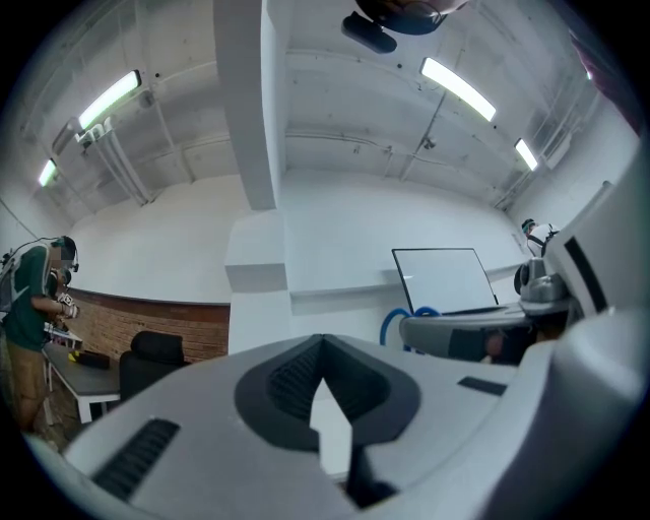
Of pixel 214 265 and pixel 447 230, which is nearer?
pixel 214 265

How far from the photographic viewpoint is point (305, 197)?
1.571 m

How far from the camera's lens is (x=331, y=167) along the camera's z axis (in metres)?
1.893

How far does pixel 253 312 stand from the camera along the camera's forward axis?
92.7cm

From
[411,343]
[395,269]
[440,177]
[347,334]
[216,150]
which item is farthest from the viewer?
[440,177]

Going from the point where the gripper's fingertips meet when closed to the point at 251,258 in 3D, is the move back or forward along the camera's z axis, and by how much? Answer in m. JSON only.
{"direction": "forward", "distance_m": 0.834}

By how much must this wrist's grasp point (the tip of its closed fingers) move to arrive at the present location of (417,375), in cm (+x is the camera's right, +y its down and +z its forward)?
(3.3, -0.3, -5.9)

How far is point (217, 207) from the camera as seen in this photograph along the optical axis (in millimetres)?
1415

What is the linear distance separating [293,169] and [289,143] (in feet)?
1.123

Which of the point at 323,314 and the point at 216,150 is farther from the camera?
the point at 216,150

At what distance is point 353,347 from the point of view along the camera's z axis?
0.085m

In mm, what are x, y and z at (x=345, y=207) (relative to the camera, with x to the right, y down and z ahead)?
(222, -554, 1568)

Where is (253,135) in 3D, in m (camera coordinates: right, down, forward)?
(-0.405, -0.705, 0.678)

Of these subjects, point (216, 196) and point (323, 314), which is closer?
point (323, 314)

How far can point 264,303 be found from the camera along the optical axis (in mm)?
966

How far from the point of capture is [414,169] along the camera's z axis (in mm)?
1948

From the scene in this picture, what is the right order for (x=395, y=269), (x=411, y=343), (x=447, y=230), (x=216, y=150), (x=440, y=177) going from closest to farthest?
1. (x=411, y=343)
2. (x=395, y=269)
3. (x=216, y=150)
4. (x=447, y=230)
5. (x=440, y=177)

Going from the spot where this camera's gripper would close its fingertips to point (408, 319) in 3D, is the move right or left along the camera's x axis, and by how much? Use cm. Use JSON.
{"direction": "right", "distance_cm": 6.0}

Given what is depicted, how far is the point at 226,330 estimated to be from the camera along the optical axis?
3.293ft

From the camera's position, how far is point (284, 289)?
102.8 cm

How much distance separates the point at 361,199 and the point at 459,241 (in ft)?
4.732

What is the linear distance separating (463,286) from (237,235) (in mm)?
1949

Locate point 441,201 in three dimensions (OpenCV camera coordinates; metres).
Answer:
(1.879, -0.940, 2.035)

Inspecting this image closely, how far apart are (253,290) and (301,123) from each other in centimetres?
197.8

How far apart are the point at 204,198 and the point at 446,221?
3.150m

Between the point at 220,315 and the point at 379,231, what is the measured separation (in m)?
1.614

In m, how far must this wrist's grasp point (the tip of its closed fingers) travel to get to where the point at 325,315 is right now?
1.109
